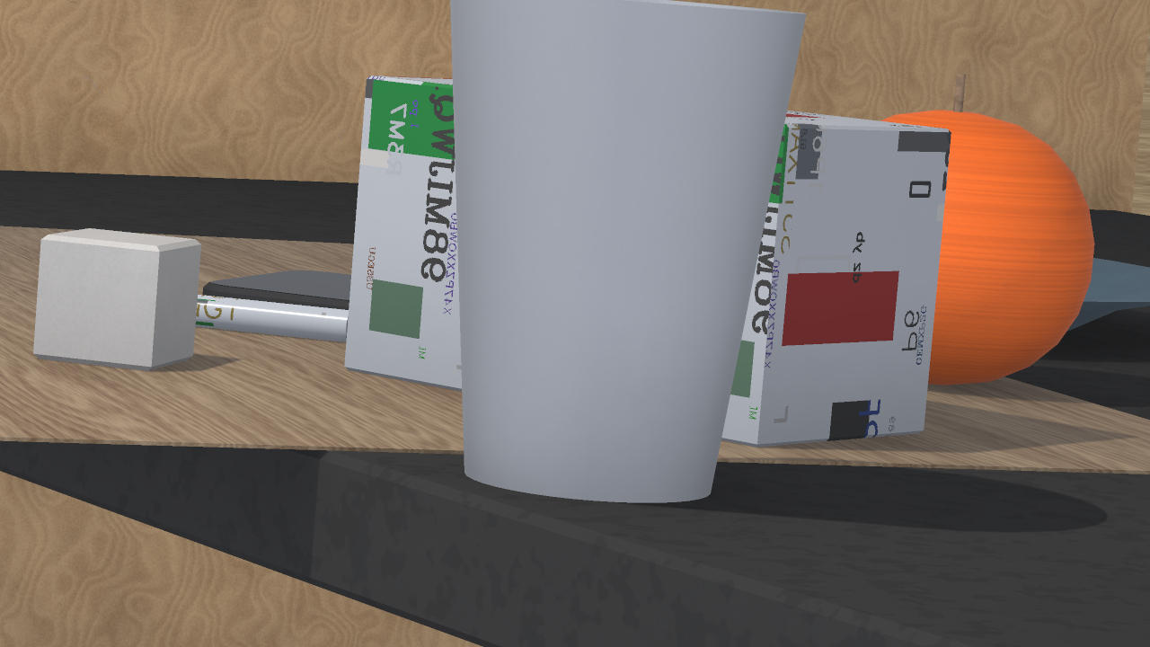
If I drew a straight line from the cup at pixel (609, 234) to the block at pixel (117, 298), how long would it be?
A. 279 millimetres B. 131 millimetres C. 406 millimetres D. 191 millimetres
D.
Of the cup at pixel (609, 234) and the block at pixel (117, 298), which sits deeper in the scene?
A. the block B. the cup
A.
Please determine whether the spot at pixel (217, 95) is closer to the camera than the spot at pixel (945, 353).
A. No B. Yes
A.
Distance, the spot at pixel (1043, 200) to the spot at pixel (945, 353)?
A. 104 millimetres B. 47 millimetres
B.
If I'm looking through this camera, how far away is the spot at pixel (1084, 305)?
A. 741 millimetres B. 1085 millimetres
B.
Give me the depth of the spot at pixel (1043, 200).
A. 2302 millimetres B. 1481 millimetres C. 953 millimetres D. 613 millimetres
C.
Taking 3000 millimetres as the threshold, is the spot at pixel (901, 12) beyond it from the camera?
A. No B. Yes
A.
